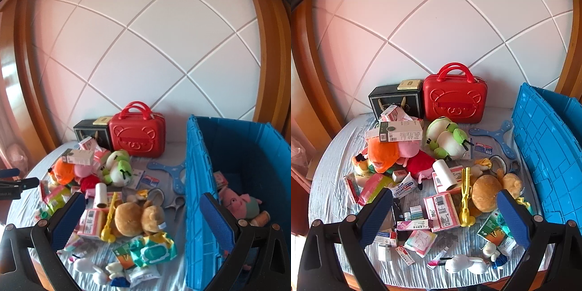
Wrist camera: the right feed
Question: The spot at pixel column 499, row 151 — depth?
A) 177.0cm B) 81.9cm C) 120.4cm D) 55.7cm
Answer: D

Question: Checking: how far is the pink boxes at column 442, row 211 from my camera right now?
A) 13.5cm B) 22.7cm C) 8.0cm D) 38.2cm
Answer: D

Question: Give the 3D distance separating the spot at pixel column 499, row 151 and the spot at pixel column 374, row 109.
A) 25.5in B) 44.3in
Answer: A

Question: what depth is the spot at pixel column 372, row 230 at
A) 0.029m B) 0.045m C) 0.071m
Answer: C

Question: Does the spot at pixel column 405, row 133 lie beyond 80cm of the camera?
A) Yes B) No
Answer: B

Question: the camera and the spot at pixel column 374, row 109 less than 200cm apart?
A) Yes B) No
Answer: A

